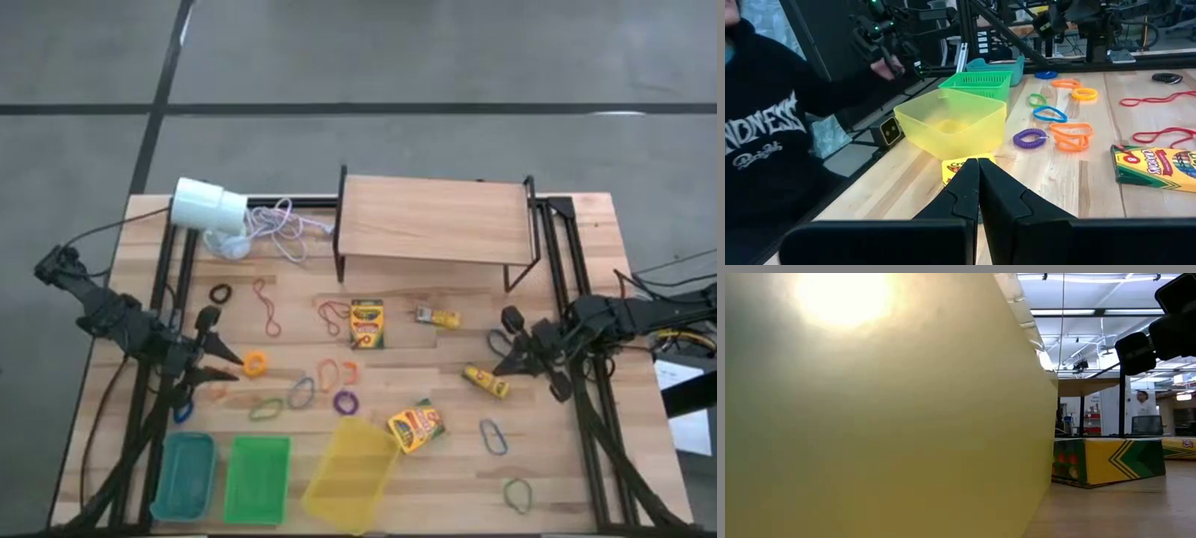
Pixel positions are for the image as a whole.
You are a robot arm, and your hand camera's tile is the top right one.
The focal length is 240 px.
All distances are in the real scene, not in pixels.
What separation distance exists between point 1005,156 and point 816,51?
2.206 metres

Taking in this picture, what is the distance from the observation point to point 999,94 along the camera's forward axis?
1.647ft

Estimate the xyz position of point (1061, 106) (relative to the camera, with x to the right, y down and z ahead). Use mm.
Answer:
(211, -51, 493)

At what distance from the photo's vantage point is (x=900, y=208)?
0.311m

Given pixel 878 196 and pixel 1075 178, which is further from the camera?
pixel 878 196

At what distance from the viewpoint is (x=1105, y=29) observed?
58.8 centimetres

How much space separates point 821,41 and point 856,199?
218.3cm

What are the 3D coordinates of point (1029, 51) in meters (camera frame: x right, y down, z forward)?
(0.203, -0.232, 0.689)

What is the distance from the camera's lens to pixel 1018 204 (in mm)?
65

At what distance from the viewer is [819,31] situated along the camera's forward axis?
79.45 inches

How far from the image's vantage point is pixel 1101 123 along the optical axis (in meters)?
0.414

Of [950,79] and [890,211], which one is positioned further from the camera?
[950,79]

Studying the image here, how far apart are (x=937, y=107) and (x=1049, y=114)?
0.745 feet

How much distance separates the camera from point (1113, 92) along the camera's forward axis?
51.2cm

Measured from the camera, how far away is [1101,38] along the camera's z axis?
60.8cm

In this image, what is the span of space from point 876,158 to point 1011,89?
0.387m

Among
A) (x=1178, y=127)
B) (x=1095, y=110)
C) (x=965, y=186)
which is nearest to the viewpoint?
(x=965, y=186)
